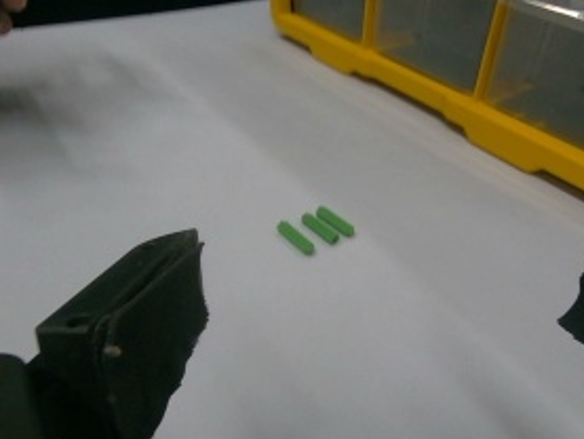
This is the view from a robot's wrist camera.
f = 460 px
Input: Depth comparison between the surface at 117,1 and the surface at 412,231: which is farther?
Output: the surface at 117,1
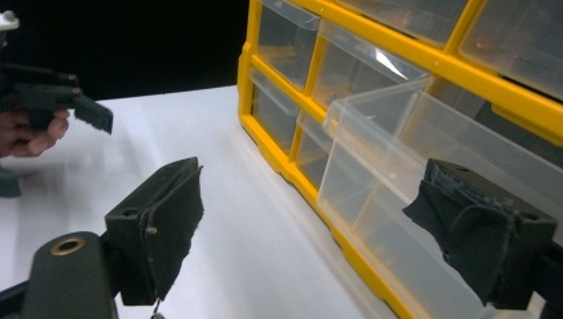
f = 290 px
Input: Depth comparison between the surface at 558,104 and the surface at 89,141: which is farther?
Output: the surface at 89,141
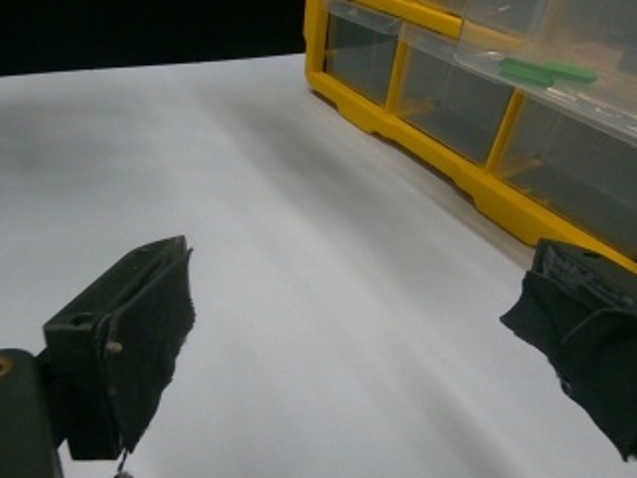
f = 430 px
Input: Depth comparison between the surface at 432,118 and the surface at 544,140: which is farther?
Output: the surface at 432,118
